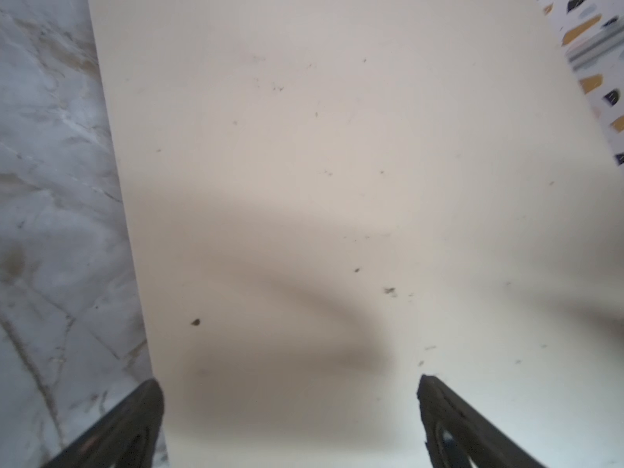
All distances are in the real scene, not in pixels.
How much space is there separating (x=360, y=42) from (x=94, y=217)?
0.181m

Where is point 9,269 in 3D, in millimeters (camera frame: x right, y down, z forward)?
(-124, 13, 96)

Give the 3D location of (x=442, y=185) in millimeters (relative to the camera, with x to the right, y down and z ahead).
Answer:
(76, -27, 163)

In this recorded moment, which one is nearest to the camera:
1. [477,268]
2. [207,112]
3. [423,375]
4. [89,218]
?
[423,375]

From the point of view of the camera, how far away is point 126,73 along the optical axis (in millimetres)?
135

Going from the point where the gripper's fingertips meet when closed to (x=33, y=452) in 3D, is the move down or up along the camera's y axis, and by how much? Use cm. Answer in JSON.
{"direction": "down", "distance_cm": 2.4}

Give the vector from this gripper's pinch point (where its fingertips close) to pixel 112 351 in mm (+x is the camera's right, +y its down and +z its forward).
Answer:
(-81, -5, 17)

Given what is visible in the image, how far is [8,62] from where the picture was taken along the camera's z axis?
11.2 centimetres

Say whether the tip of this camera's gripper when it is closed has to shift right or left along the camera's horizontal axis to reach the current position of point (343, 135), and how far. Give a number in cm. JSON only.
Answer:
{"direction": "right", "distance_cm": 2.6}

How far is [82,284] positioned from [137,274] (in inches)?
0.84

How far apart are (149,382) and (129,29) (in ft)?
0.551

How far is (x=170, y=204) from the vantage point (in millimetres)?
131

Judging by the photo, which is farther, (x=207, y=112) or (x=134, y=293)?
(x=207, y=112)

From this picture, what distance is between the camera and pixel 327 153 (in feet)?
0.500

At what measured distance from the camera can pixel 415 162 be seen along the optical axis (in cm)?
16.2

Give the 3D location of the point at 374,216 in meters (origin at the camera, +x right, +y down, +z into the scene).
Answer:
(0.033, -0.008, 0.146)

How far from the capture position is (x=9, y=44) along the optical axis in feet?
0.372

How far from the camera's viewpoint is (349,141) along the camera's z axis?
0.514 ft

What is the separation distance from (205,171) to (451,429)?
0.451 feet

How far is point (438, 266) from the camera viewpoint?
0.149 metres

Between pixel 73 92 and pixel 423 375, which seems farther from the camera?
pixel 73 92

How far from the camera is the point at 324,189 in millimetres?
147

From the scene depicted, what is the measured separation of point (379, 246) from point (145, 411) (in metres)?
0.120

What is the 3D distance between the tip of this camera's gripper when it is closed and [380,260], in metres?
0.079

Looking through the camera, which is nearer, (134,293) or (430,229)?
(134,293)

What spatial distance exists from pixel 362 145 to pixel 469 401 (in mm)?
148

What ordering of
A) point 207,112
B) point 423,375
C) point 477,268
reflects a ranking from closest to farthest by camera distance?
point 423,375 < point 207,112 < point 477,268
